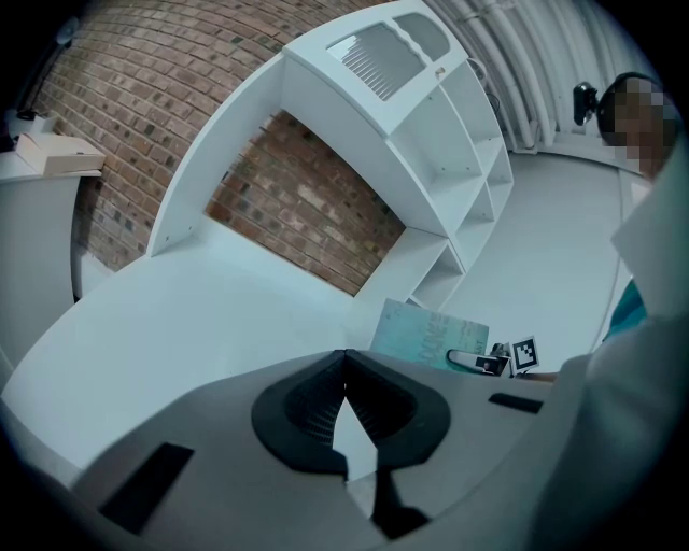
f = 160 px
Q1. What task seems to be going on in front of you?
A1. A flat light-blue item, likely a book, is being handled with a gripper by the white shelving unit.

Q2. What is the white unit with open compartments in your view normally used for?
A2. Storing or displaying things

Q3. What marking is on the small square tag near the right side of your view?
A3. It has a black-and-white blocky pattern, like a fiducial marker.

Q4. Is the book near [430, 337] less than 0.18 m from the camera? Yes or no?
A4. no

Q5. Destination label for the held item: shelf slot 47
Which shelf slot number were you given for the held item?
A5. The held item should go to shelf slot 47.

